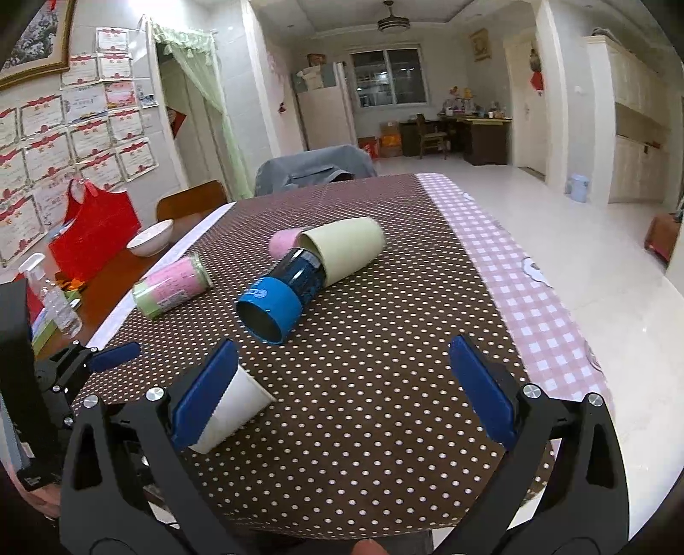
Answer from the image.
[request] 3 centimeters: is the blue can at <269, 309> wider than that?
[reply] yes
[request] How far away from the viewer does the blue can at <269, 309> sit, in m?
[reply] 0.250 meters
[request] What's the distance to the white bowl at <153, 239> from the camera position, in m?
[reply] 0.585 meters
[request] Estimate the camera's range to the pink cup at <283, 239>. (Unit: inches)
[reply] 15.0 inches
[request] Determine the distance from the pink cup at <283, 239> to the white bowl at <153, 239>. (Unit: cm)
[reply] 47.8 centimeters
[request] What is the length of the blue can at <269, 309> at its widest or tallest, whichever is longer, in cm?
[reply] 11.9 centimeters
